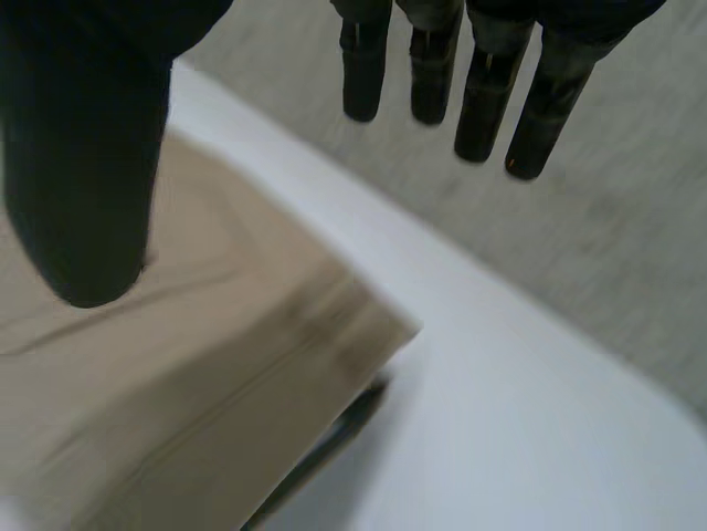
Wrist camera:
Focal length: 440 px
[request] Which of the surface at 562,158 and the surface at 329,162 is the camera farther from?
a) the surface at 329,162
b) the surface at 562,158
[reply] a)
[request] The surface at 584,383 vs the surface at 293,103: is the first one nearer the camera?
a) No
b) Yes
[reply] b)
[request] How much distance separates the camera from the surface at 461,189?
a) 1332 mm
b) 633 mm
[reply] b)
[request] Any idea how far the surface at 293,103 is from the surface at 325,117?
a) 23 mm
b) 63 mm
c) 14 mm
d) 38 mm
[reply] b)
